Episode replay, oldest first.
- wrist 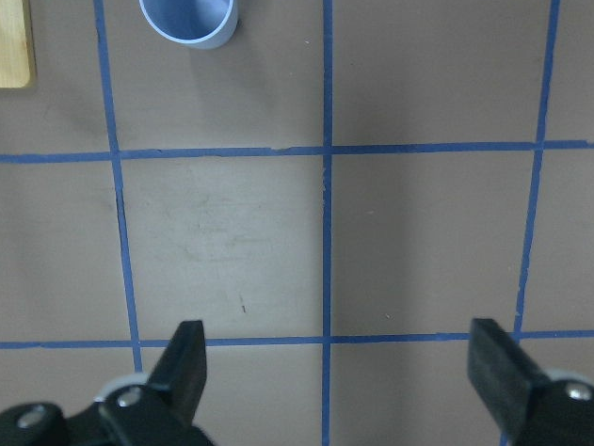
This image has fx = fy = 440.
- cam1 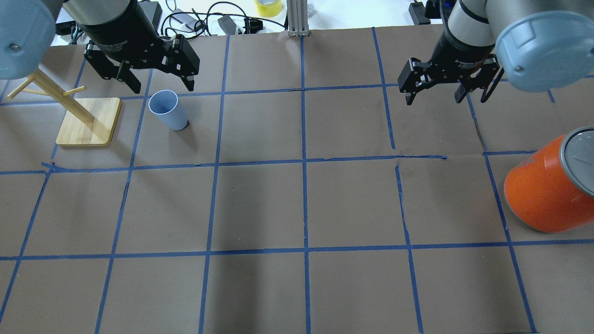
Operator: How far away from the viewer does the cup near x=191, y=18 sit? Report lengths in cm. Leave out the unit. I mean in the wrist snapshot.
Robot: 45.8
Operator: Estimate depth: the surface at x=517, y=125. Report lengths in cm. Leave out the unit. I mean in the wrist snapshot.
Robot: 48.3
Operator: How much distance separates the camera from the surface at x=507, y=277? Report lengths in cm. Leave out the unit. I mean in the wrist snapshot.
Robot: 52.9
